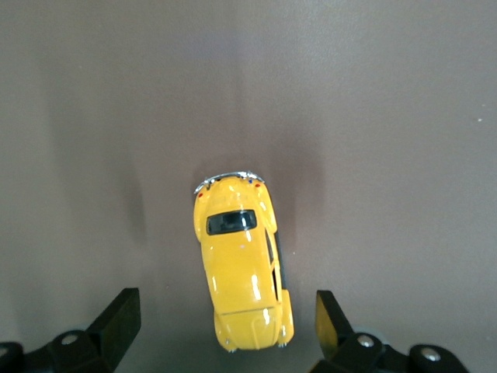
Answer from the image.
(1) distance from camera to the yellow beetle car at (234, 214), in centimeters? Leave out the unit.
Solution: 16
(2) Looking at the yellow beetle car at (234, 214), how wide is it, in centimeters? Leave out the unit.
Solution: 4
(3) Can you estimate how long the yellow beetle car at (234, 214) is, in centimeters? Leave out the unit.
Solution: 11
